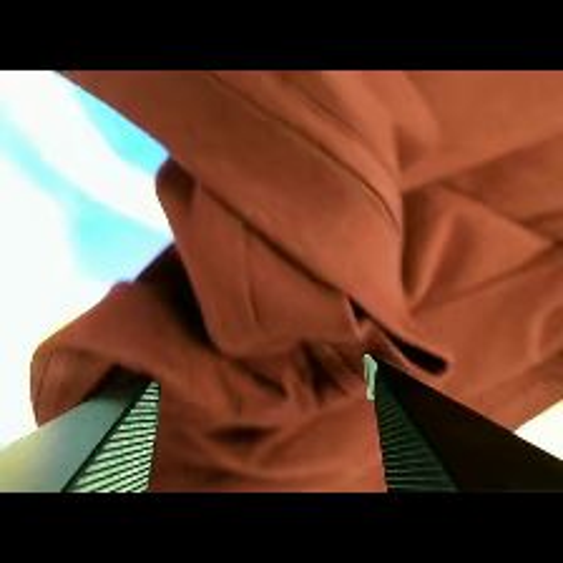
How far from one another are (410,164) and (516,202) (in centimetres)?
5.9

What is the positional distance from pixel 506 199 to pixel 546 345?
6.8 cm

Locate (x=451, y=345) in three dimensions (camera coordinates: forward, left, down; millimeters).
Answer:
(249, -78, 22)

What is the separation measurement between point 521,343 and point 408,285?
61 mm

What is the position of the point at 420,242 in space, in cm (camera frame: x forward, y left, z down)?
(23.4, -6.1, -1.9)

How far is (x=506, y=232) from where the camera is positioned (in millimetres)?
245

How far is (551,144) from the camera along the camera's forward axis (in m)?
0.240

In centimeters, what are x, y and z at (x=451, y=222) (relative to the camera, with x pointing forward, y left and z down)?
(23.5, -7.3, -2.7)

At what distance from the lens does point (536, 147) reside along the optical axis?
0.779 ft

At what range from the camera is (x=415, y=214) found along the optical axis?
0.231m

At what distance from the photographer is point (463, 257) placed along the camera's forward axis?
24.3 cm

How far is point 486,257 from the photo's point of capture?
0.245 m

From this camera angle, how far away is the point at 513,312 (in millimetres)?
257

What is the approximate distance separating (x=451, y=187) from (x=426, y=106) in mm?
36

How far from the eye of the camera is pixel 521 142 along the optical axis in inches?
9.18

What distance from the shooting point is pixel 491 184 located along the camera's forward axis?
0.783 feet

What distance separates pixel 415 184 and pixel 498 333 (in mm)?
79
